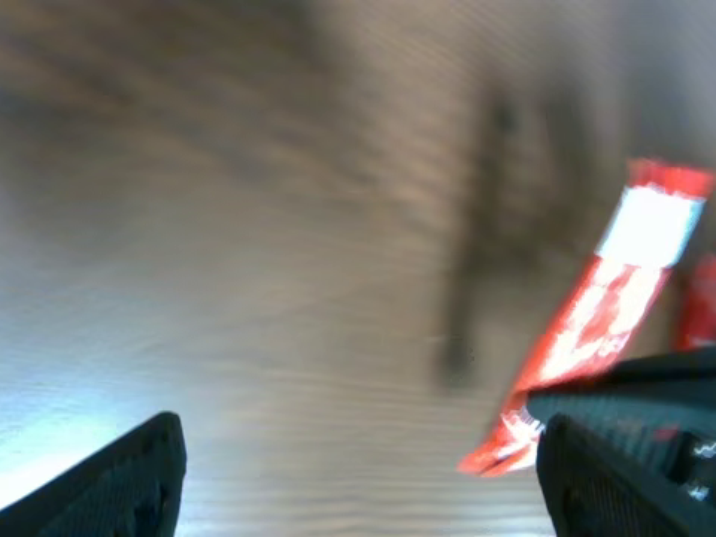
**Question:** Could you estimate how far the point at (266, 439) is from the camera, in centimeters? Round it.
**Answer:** Around 22 centimeters.

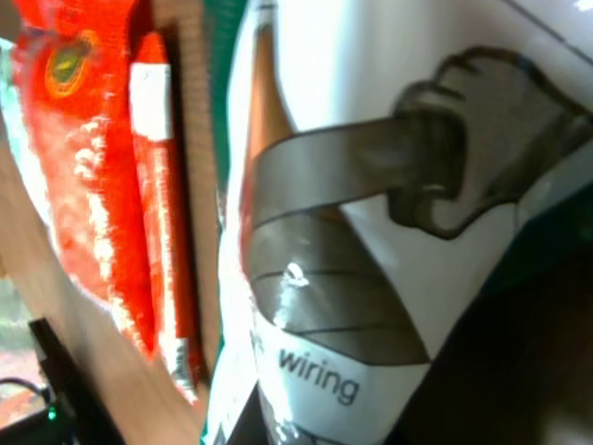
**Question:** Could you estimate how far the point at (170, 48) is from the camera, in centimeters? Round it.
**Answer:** Around 15 centimeters.

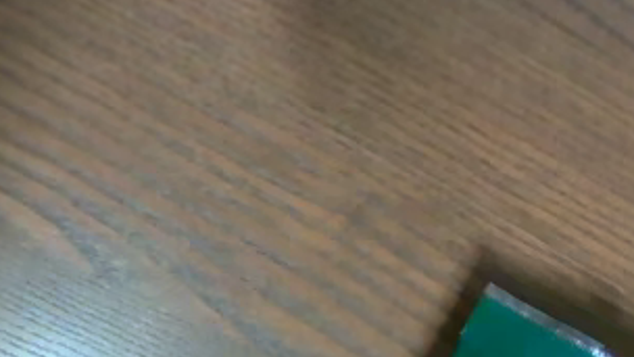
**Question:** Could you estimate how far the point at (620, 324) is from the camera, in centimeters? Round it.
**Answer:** Around 33 centimeters.

